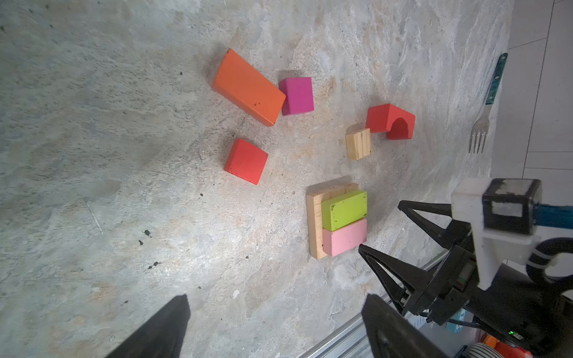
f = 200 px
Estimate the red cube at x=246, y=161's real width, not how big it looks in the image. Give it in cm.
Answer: ~3.3 centimetres
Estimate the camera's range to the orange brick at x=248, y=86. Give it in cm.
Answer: ~16.7 centimetres
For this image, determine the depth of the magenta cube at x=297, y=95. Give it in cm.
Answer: ~19.2 centimetres
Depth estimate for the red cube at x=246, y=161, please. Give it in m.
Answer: ~0.177 metres
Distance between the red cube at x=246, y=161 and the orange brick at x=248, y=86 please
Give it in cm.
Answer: ~5.8 centimetres
